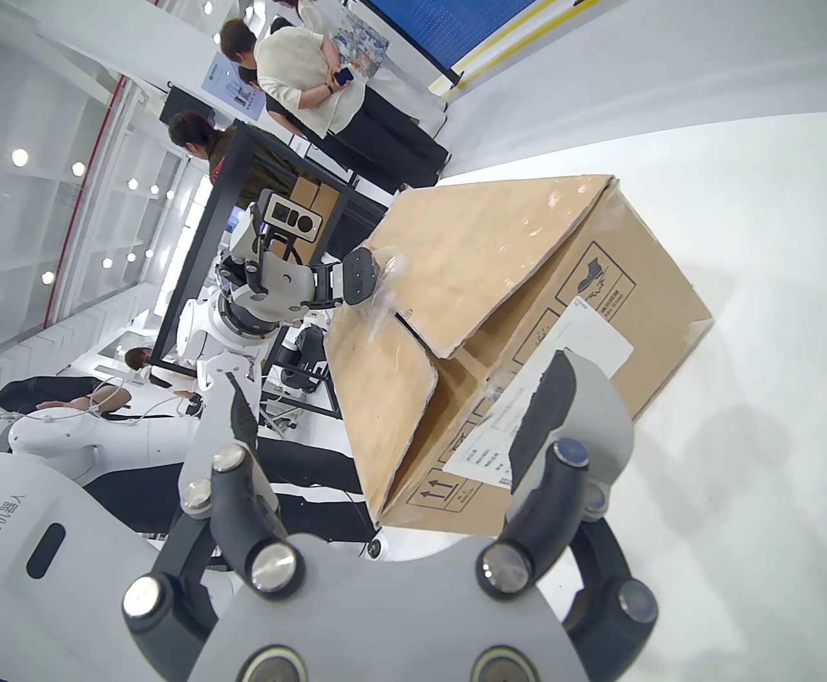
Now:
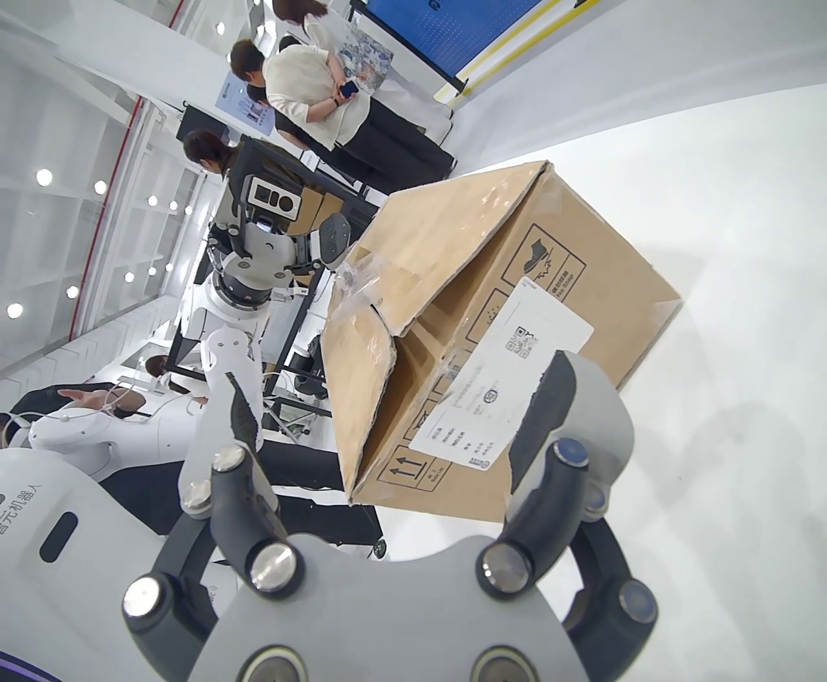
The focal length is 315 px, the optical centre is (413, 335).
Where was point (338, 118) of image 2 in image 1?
[331, 106]
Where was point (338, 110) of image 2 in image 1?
[331, 97]
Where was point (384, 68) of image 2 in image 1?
[378, 56]
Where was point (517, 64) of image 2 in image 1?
[514, 60]
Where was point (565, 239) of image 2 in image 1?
[620, 258]
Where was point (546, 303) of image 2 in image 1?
[594, 323]
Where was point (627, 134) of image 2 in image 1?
[651, 142]
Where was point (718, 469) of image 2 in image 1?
[752, 492]
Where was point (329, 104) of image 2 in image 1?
[323, 90]
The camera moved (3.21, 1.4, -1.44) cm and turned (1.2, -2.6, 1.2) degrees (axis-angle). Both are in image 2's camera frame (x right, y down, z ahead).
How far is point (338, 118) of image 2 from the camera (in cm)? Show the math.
Match in image 1: (331, 106)
Lens distortion: too large to triangulate
Depth by eye ≈ 172.9 cm
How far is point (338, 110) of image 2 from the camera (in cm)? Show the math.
Match in image 1: (331, 97)
Lens distortion: too large to triangulate
Depth by eye ≈ 171.2 cm
